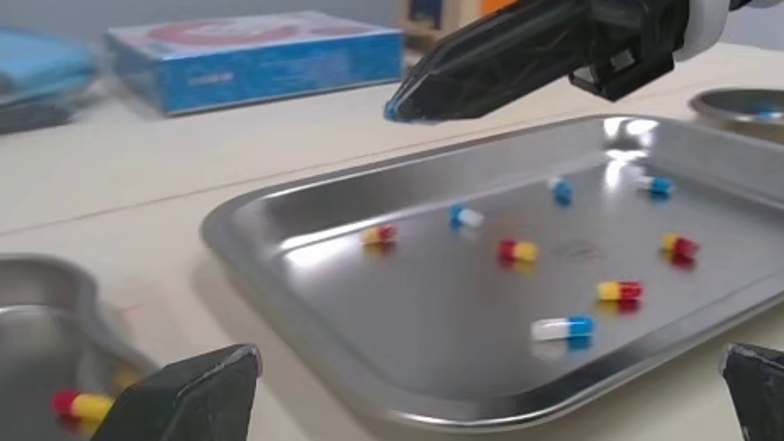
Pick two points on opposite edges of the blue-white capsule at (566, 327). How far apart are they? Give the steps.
Physical span ≈ 2.3 cm
Opposite edges: (531, 331), (592, 325)
Apparent span = sqrt((592 - 531)^2 + (331 - 325)^2) = 61 px
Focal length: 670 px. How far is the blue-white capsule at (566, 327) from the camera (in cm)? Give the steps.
Depth = focal length * physical span / apparent span = 670 * 2.3 / 61 = 25.3 cm
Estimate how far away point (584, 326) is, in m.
0.256
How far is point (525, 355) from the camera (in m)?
0.246
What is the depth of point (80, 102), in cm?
58.4
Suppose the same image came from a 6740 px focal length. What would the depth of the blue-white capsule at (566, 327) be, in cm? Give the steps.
Depth = focal length * physical span / apparent span = 6740 * 2.3 / 61 = 254.1 cm
